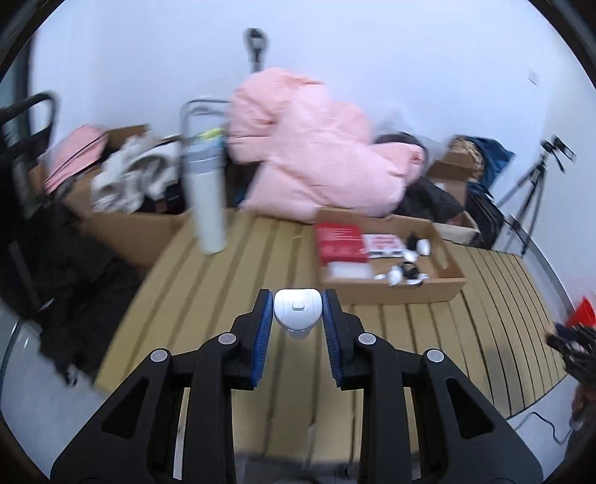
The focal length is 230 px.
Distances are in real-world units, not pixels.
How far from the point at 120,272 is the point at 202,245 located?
0.36 metres

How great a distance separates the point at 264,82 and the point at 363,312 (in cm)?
65.0

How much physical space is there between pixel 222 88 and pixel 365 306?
3.249ft

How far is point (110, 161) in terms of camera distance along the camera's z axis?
0.57m

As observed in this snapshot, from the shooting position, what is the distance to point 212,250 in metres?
0.46

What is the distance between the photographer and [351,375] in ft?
0.21

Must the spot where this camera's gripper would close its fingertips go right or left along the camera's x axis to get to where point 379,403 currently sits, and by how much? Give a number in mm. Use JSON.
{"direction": "right", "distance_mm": 22}

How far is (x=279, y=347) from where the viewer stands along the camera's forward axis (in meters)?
0.33

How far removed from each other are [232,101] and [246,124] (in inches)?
3.85

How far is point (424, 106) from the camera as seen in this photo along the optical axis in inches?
31.08

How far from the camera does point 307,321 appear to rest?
108 millimetres

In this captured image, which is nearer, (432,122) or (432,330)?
(432,330)

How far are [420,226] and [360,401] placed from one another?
44.0 cm

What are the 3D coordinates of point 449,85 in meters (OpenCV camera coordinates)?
(0.705, -0.699, 0.701)

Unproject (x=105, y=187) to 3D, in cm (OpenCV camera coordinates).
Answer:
(-56.7, -15.0, 49.6)

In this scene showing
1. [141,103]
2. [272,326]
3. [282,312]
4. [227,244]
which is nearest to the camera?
[282,312]

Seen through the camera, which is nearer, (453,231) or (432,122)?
(453,231)

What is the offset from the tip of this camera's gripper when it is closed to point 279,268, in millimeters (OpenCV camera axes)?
(-33, 27, 323)

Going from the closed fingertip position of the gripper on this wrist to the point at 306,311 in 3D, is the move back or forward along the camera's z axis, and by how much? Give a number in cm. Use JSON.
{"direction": "back", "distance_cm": 2.2}

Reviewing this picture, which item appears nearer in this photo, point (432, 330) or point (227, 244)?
point (432, 330)

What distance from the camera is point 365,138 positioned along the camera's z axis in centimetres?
78.3

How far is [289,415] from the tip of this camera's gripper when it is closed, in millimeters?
236

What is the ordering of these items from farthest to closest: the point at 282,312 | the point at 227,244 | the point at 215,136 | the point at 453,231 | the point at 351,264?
the point at 215,136 → the point at 453,231 → the point at 227,244 → the point at 351,264 → the point at 282,312

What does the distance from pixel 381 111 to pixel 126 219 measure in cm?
103.5

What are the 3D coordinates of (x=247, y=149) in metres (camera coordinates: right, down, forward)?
(-0.142, -0.254, 0.623)

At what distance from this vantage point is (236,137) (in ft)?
2.04

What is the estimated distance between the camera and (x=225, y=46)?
690mm
